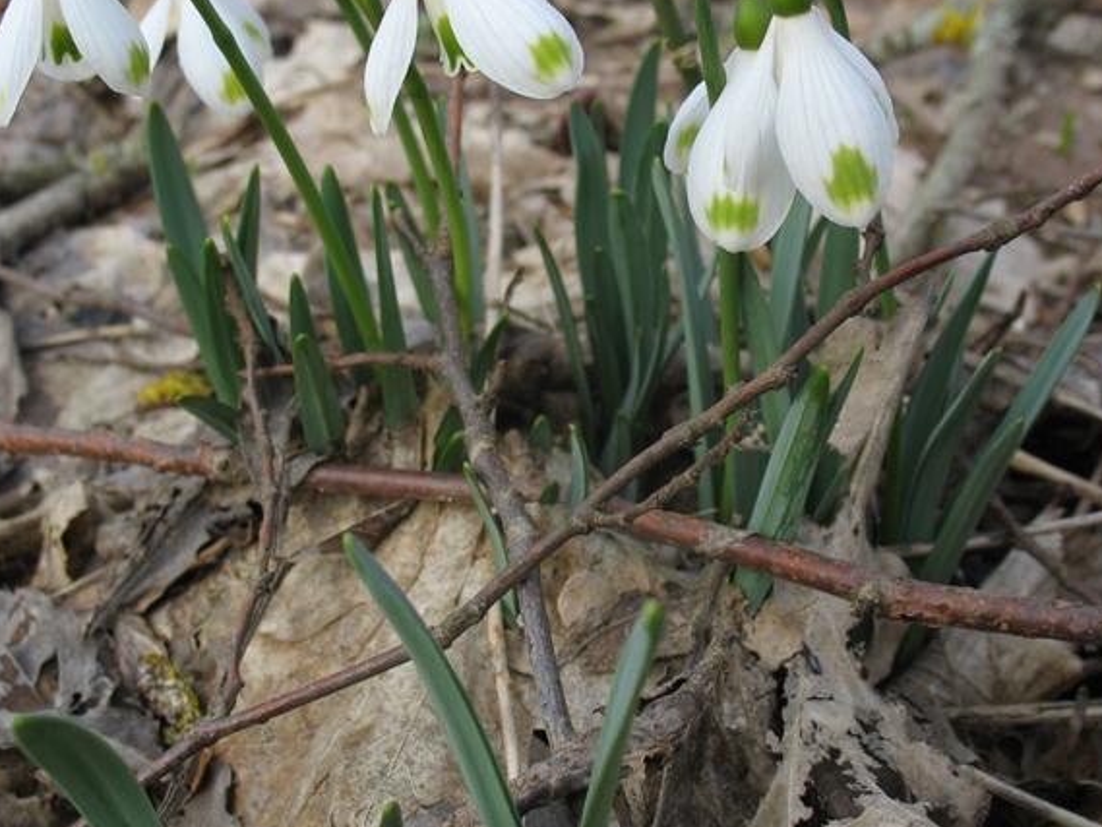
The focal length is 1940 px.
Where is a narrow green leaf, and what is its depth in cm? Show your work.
Pixel: (692, 314)
Opposite edges: (661, 167), (711, 508)
Span in pixels = sqrt((711 - 661)^2 + (508 - 167)^2) = 345 px
Physical span ≈ 4.2 cm
Distance = focal length * physical span / span in pixels = 1940 * 4.2 / 345 = 23.6 cm
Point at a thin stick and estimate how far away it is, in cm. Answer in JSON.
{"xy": [1050, 810], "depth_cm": 21.8}
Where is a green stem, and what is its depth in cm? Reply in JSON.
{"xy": [237, 61], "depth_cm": 22.5}
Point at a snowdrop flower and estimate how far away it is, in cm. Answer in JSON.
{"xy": [827, 105], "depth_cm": 18.8}
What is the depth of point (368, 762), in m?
0.23
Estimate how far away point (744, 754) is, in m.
0.22
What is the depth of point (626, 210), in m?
0.24
